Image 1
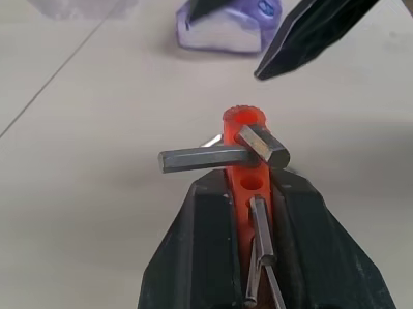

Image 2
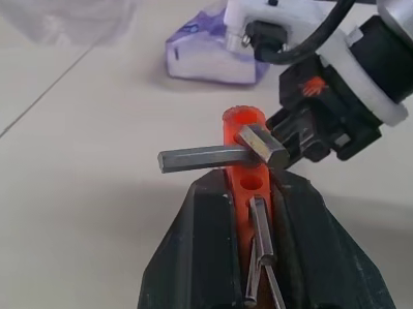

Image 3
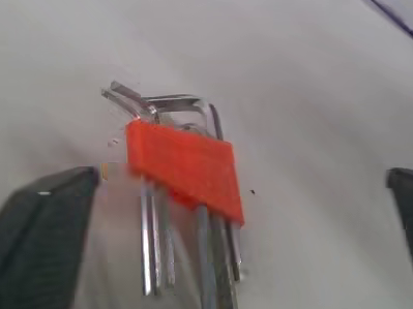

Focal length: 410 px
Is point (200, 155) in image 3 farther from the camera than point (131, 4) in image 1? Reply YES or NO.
NO
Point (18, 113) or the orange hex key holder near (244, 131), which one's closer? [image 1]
the orange hex key holder near (244, 131)
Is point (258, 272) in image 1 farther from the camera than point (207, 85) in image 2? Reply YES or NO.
NO
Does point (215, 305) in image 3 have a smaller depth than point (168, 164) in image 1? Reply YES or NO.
NO
